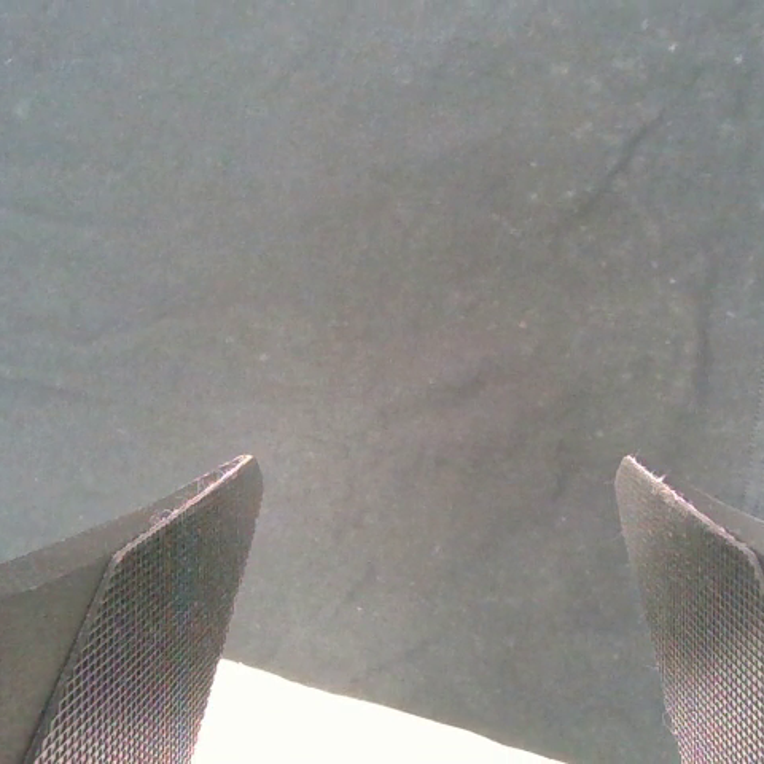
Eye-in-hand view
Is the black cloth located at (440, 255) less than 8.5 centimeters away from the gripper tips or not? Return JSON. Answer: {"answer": false}
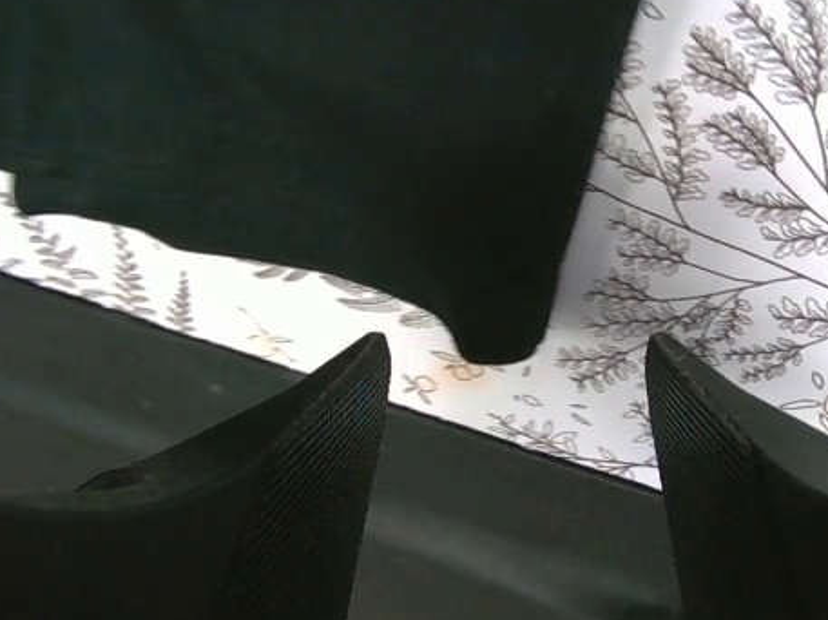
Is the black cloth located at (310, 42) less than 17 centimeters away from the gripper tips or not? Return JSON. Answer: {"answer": true}
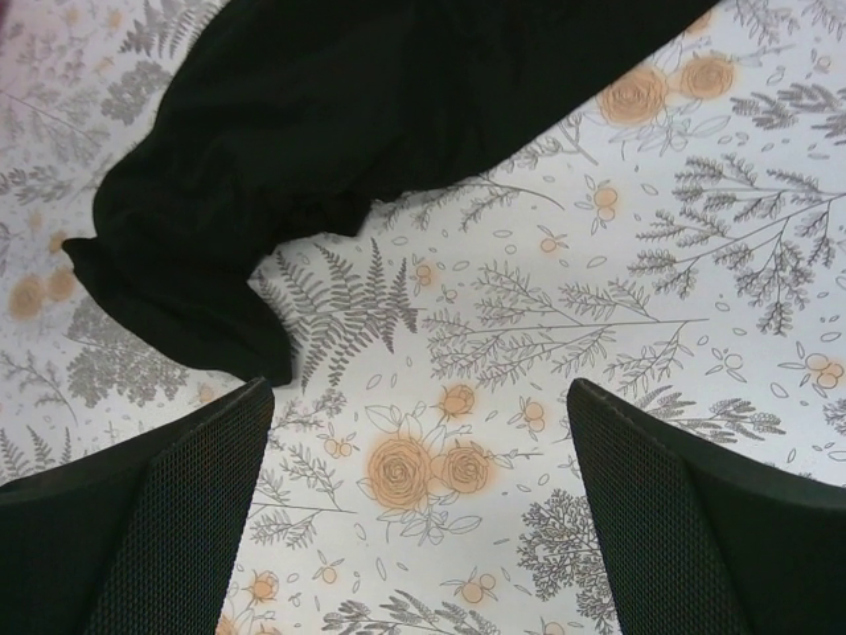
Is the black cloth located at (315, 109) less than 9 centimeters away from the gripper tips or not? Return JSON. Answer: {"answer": false}
